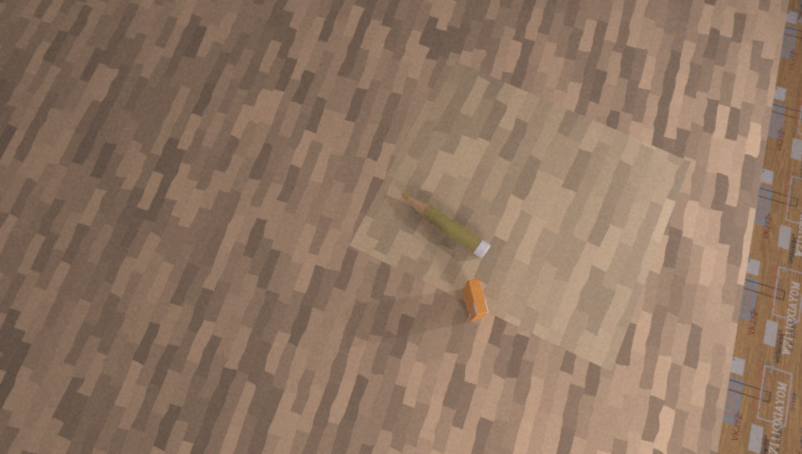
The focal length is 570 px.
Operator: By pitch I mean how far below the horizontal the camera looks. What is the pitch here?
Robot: 74 deg
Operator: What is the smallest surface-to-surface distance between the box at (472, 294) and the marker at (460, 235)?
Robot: 3.3 centimetres
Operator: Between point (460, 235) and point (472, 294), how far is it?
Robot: 8.5 centimetres
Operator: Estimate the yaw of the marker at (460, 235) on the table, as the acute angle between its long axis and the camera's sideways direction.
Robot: 36 deg
